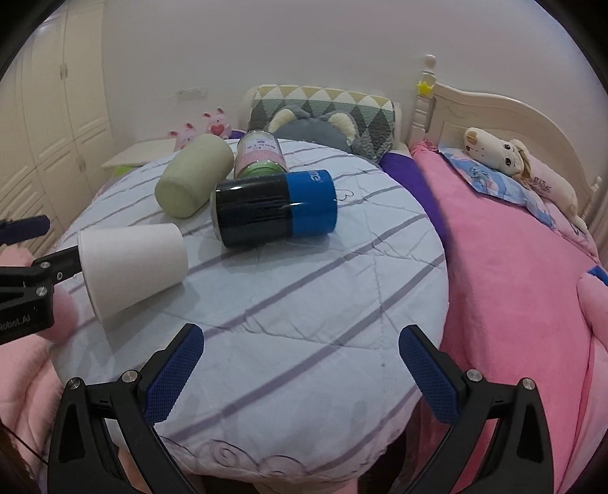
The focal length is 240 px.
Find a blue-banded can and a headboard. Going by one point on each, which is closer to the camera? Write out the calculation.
Blue-banded can: at (254, 209), depth: about 19.1 cm
Headboard: at (446, 110), depth: about 80.6 cm
Compare the depths: 19.1 < 80.6
Closer: blue-banded can
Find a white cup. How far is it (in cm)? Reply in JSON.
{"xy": [127, 265], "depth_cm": 13.1}
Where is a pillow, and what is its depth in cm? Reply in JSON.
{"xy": [486, 181], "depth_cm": 66.5}
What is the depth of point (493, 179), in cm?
67.5
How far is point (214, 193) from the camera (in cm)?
18.9
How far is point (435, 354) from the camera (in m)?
0.077
